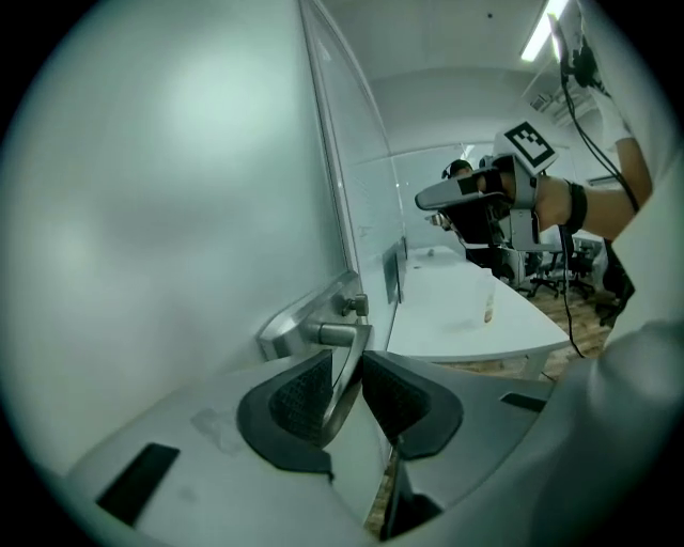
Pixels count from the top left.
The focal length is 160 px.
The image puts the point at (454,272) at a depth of 100 cm.
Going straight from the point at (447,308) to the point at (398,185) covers 231 cm.
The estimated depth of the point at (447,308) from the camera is 60 cm.
